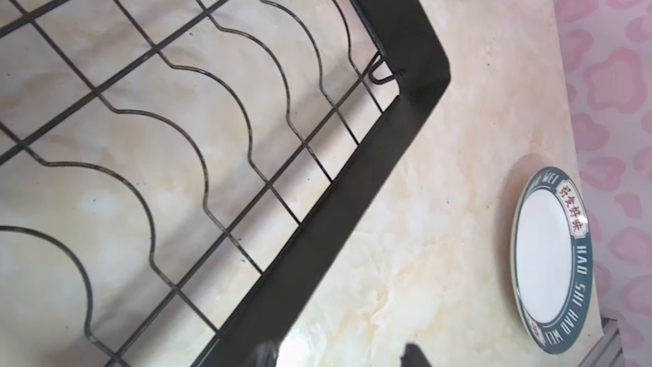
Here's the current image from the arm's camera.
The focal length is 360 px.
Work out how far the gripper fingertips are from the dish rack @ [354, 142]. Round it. 8 inches.
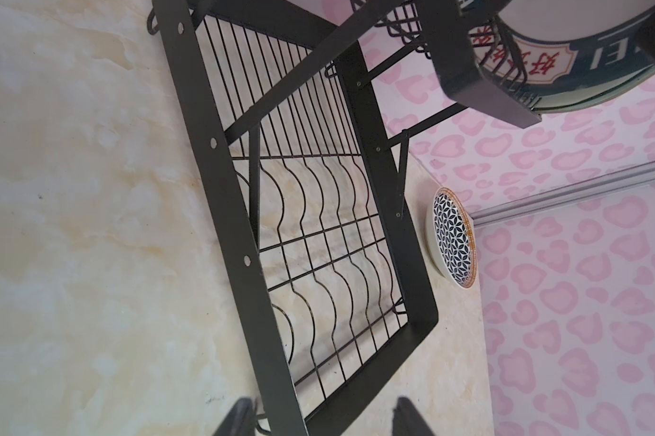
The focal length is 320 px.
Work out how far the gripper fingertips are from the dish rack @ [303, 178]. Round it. 13 inches.
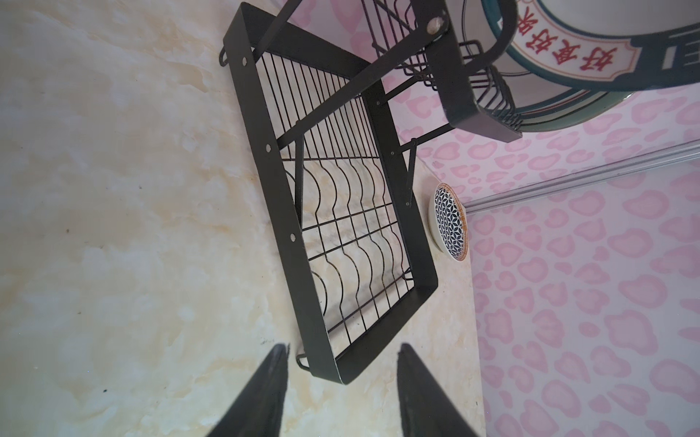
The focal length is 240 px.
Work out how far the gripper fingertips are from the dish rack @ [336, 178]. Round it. 13 inches.
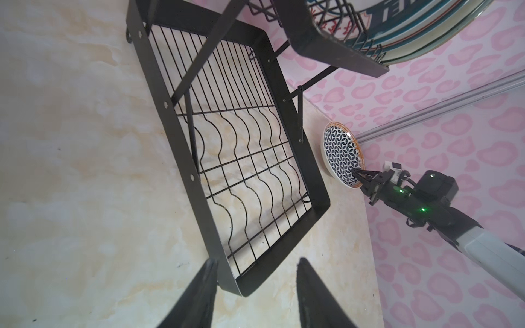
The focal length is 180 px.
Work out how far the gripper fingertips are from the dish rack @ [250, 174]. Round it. 10 inches.
